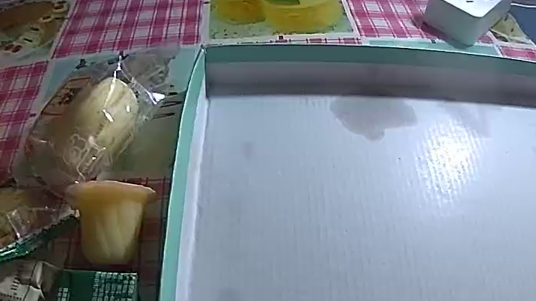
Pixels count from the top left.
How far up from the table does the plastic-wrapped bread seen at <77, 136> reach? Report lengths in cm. 5.4cm
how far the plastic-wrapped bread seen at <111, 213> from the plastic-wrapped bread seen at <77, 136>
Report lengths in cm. 4.6cm
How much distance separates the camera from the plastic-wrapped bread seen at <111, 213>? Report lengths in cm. 21.7cm
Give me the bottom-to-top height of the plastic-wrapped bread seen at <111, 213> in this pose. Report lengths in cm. 3.7cm
